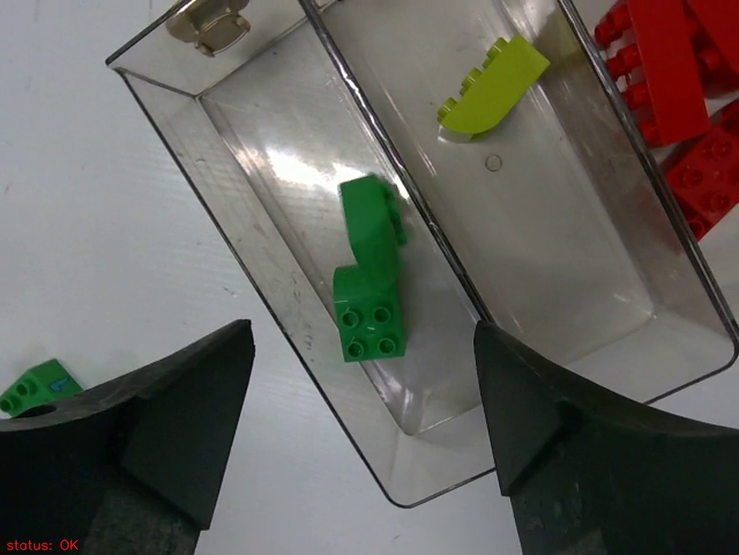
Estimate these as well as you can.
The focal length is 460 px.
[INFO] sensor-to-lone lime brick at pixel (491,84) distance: 18.9 centimetres
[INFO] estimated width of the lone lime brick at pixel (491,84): 2.4 centimetres
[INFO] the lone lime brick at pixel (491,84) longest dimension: 4.7 centimetres
